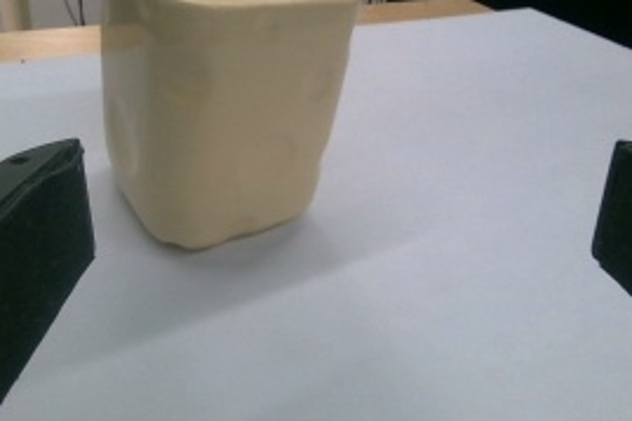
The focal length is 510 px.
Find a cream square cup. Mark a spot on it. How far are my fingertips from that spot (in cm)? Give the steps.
Where the fingertips would meet: at (334, 159), depth: about 11.2 cm
Cream square cup: at (229, 36), depth: about 16.2 cm
Forward = object depth - fingertip depth = 16.2 - 11.2 = 5.0 cm
Right of the fingertips: about -2.9 cm
Down from the fingertips: about -3.8 cm
Total distance = sqrt(forward^2 + right^2 + down^2) = sqrt(5.0^2 + (-2.9)^2 + (-3.8)^2) = 6.9 cm
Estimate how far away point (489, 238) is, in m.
0.26
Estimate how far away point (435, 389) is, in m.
0.18
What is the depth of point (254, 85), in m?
0.18
